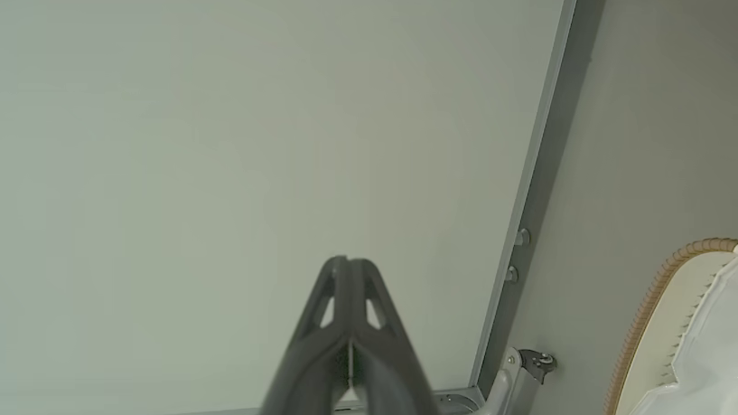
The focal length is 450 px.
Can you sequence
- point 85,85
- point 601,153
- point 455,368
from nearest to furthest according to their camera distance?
point 85,85 → point 601,153 → point 455,368

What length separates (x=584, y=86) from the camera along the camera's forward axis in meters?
0.747

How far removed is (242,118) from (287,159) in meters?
0.093

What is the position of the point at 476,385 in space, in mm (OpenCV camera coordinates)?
(247, 411, 1019)

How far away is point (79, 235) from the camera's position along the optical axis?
26.65 inches

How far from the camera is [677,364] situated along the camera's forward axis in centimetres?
45.1

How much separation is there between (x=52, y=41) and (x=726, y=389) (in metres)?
0.873

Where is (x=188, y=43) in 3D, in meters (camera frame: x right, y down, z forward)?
(-0.248, -0.224, 0.602)

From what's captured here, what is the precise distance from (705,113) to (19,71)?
0.860 meters

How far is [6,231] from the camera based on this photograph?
64.8cm

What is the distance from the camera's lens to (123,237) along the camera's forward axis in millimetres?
695

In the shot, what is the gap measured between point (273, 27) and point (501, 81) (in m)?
0.350

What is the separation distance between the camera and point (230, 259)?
2.482ft

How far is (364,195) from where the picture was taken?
2.472ft

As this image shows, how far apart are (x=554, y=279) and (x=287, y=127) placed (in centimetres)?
54.5

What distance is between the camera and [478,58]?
682 mm

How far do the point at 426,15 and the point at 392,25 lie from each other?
0.162 ft

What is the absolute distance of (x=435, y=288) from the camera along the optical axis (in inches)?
34.34

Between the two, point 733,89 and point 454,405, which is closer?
point 733,89

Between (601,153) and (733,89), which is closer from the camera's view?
(733,89)

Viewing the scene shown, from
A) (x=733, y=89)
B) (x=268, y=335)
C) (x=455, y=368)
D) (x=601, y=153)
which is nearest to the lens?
(x=733, y=89)

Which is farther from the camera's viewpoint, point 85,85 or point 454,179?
point 454,179

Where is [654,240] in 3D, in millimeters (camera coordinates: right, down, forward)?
(375, 44, 607)
